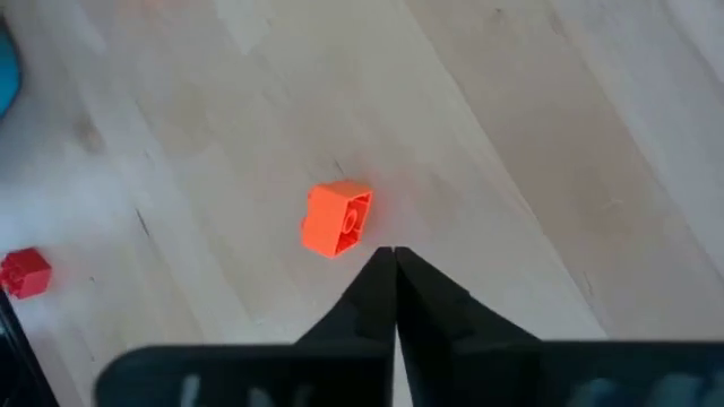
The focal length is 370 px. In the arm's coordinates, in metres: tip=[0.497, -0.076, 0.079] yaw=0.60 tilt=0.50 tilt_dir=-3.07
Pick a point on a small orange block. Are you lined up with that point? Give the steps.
Small orange block: pixel (337, 199)
Spot straight below the gripper: (454, 220)
Error right in the picture: about -0.049 m
Error up in the picture: about 0.012 m
Picture right, in the arm's axes = (cos(yaw), sin(yaw)) = (cos(0.60), sin(0.60)) = (0.825, 0.565)
Picture up, in the arm's axes = (-sin(yaw), cos(yaw)) = (-0.565, 0.825)
Move = error right * picture right + error up * picture up = -0.049 * (0.825, 0.565) + 0.012 * (-0.565, 0.825) = (-0.047, -0.018) m
New position = tip + move = (0.497, -0.076) + (-0.047, -0.018) = (0.450, -0.094) m
Distance to move = sqrt((-0.047)^2 + (-0.018)^2) = 0.050 m
Lined up (within 0.02 m)? 0.050 >= 0.02, so no
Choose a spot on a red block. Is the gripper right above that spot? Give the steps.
Red block: pixel (26, 269)
Spot straight below the gripper: (454, 220)
Error right in the picture: about -0.373 m
Error up in the picture: about -0.068 m
Picture right, in the arm's axes = (cos(yaw), sin(yaw)) = (cos(0.60), sin(0.60)) = (0.825, 0.565)
Picture up, in the arm's axes = (-sin(yaw), cos(yaw)) = (-0.565, 0.825)
Move = error right * picture right + error up * picture up = -0.373 * (0.825, 0.565) + (-0.068) * (-0.565, 0.825) = (-0.269, -0.267) m
New position = tip + move = (0.497, -0.076) + (-0.269, -0.267) = (0.228, -0.343) m
Distance to move = sqrt((-0.269)^2 + (-0.267)^2) = 0.379 m
Lined up (within 0.02 m)? 0.379 >= 0.02, so no
